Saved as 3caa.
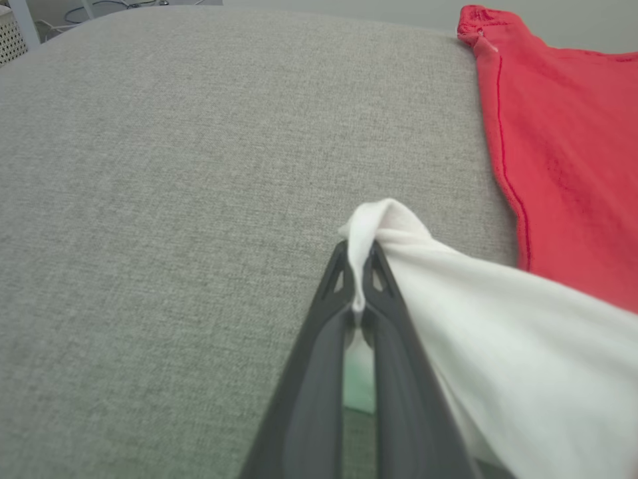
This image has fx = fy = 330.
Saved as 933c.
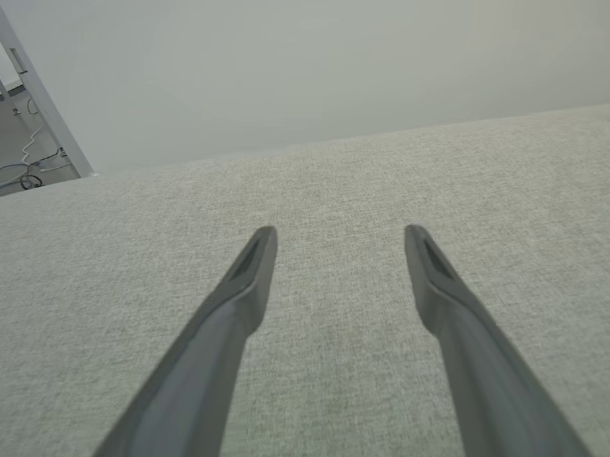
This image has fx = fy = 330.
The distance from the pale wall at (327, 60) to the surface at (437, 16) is 17.1 cm.
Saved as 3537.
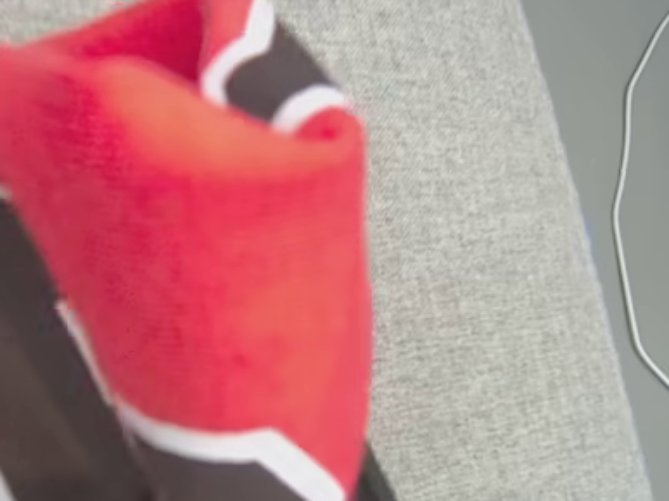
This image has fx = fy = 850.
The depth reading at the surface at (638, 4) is 96.4 cm.
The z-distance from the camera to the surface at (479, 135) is 21.9 cm.
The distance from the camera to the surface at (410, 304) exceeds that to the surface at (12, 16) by 2.9 cm.
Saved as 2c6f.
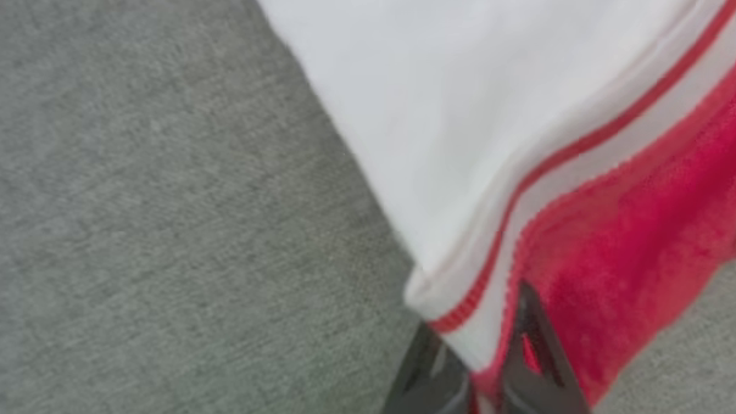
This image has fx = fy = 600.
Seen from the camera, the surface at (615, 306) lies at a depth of 10.9 cm.
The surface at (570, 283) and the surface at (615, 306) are 1.0 cm apart.
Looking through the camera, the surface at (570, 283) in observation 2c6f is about 11.1 cm away.
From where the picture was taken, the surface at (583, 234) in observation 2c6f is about 11.2 cm away.
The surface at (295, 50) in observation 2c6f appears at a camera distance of 11.7 cm.
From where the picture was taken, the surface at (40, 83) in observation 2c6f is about 12.2 cm away.
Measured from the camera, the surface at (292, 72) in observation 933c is 48.6 cm away.
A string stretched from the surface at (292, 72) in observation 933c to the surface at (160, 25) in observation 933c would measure 19.3 cm.
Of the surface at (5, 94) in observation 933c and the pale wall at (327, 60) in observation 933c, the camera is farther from the surface at (5, 94) in observation 933c.
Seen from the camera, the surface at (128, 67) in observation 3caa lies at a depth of 22.6 cm.
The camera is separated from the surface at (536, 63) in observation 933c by 47.7 cm.
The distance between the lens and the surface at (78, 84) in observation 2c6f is 12.1 cm.
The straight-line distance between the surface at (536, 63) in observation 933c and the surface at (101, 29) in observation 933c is 66.3 cm.
